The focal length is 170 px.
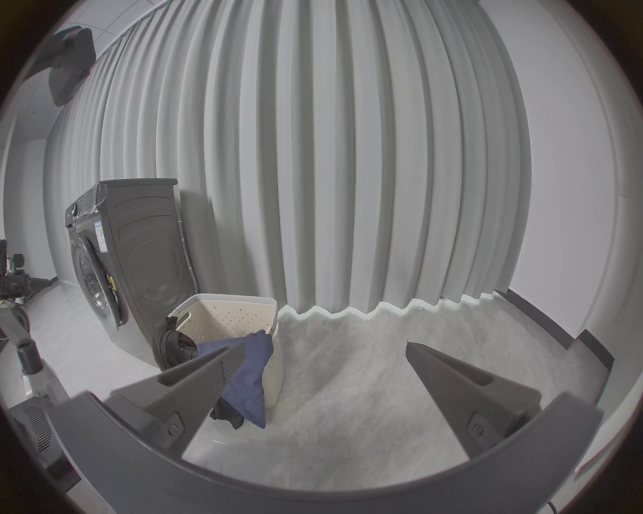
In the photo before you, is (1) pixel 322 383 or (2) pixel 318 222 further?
(2) pixel 318 222

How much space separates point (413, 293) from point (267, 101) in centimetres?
134.0

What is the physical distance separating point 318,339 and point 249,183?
34.17 inches

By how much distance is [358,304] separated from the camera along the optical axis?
1011mm

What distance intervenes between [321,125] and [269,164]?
1.042 ft

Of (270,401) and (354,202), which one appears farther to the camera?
(354,202)

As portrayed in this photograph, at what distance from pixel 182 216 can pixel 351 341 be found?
112.5cm

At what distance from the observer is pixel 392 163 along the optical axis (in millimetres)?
784

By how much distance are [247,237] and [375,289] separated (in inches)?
30.62

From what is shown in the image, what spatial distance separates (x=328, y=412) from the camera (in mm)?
488

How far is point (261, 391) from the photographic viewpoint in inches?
13.37

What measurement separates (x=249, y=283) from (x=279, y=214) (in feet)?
1.51

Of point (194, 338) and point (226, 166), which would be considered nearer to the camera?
point (194, 338)

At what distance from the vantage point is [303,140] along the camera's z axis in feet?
2.38

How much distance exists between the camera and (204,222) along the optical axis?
0.87 meters

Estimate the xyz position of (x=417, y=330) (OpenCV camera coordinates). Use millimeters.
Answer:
(533, 411, 858)

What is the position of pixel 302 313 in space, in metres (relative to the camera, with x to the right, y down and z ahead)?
(-0.112, 0.334, 1.008)

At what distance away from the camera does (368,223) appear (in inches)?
33.34

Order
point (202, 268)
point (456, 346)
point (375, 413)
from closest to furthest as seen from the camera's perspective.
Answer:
point (375, 413) → point (456, 346) → point (202, 268)

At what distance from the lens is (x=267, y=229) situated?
0.86 metres

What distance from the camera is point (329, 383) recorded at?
606mm

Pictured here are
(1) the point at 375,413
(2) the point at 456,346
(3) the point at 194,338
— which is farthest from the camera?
(2) the point at 456,346

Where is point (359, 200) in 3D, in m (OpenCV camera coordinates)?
(0.189, -0.283, 0.847)
